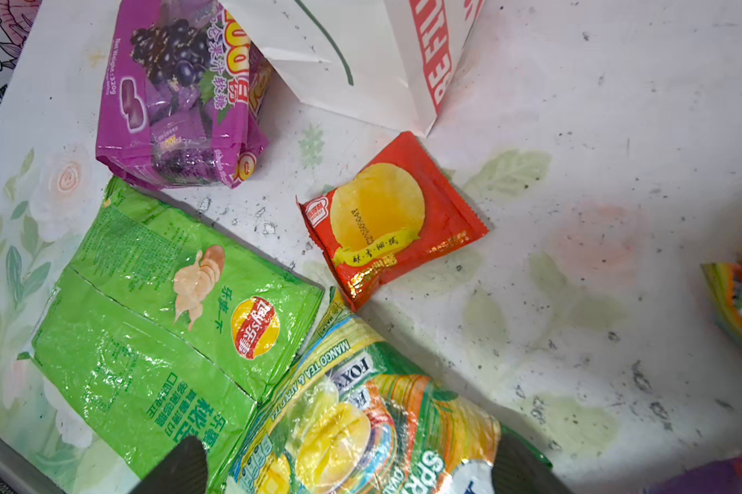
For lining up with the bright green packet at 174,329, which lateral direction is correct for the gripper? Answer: Left
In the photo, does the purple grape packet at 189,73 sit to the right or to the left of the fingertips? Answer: Left
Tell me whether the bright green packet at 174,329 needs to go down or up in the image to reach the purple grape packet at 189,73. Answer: Up
